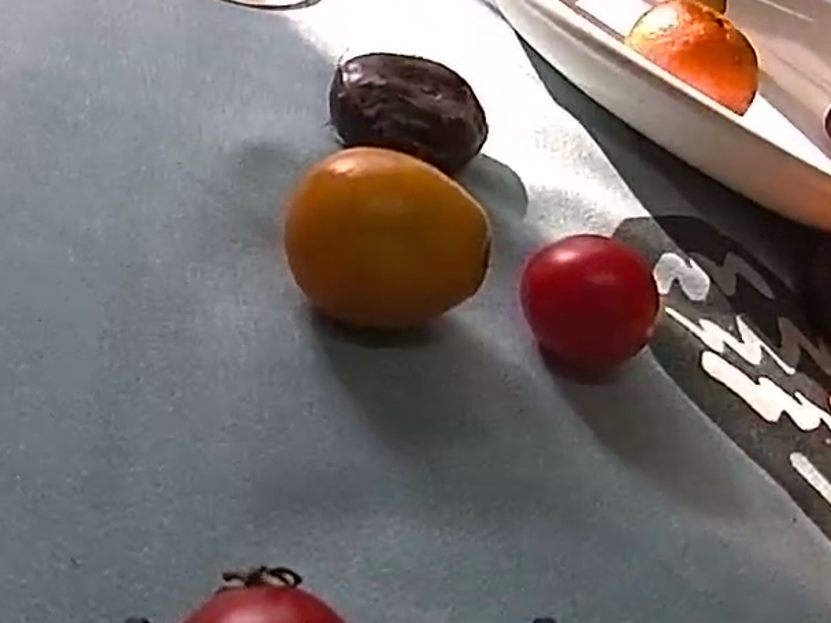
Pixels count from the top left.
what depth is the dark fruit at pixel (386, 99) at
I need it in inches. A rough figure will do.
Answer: around 8 in
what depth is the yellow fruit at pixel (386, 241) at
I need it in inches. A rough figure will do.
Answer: around 6 in
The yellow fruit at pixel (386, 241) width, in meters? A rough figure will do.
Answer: around 0.04 m
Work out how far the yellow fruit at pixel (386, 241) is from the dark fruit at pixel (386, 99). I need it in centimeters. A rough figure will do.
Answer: around 6 cm
